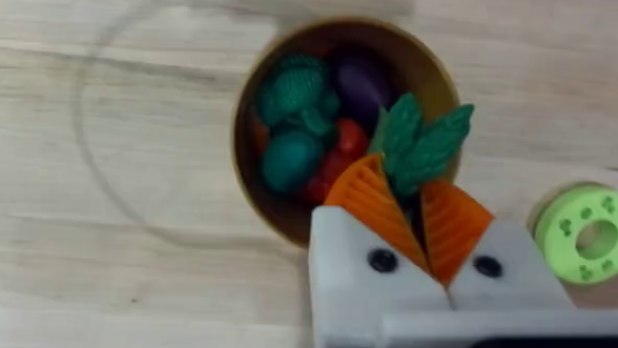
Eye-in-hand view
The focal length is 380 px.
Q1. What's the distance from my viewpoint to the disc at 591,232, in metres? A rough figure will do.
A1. 0.35

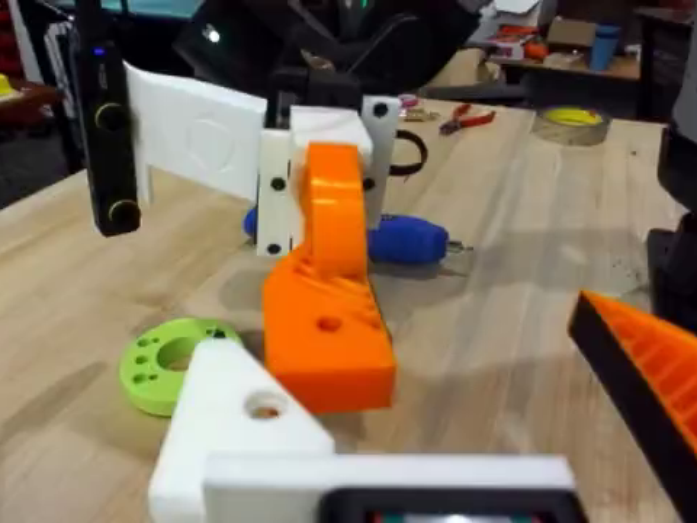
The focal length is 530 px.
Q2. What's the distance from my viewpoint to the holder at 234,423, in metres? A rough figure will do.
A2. 0.13

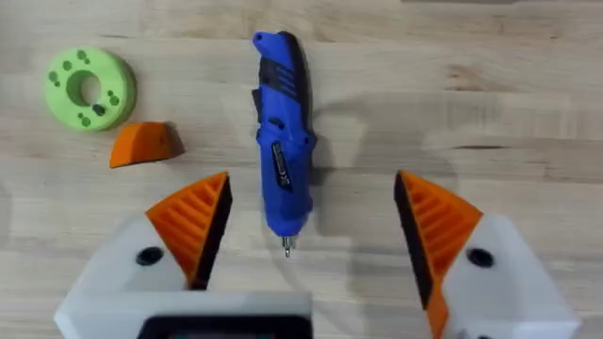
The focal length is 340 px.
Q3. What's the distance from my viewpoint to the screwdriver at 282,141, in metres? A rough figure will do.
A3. 0.33

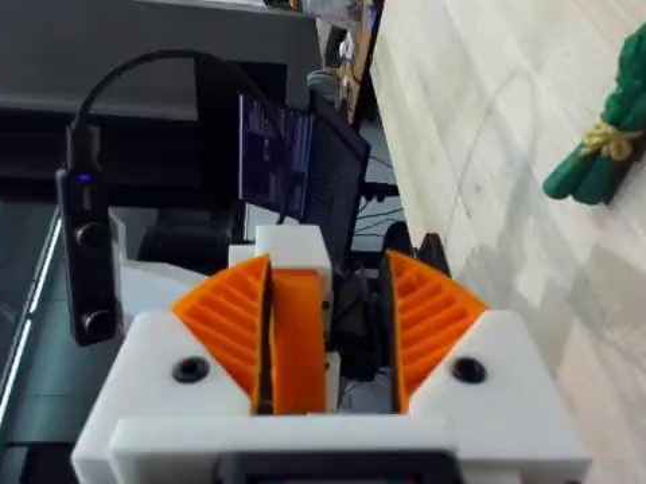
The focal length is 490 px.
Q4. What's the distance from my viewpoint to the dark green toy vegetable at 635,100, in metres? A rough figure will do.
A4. 0.22

